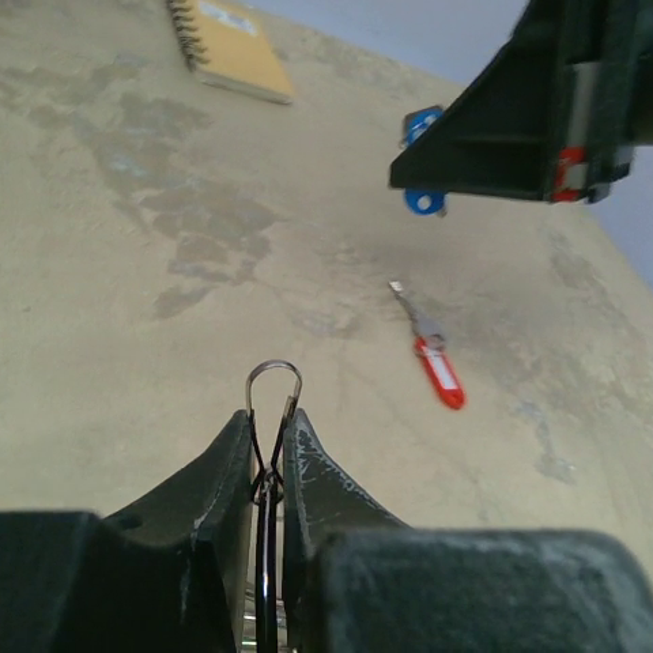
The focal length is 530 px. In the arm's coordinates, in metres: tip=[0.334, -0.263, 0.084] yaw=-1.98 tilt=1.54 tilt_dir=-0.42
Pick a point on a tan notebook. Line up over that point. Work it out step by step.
Tan notebook: at (230, 55)
Going straight down, the gripper lands at: (184, 510)
Offset right in the image ≈ -0.021 m (as if seen from straight overhead; perspective puts the point's pixel right of the landing spot)
Offset up in the image ≈ 0.330 m
Image right, in the arm's axes = (cos(yaw), sin(yaw)) = (cos(-1.98), sin(-1.98)) = (-0.398, -0.917)
Image up, in the arm's axes = (-sin(yaw), cos(yaw)) = (0.917, -0.398)
Move = offset right × image right + offset up × image up = -0.021 × (-0.398, -0.917) + 0.330 × (0.917, -0.398) = (0.311, -0.112) m
New position = tip + move = (0.334, -0.263) + (0.311, -0.112) = (0.645, -0.375) m
Distance to move = √(0.311² + (-0.112)²) = 0.331 m
Already lined up (within 0.02 m)? 0.331 ≥ 0.02, so no
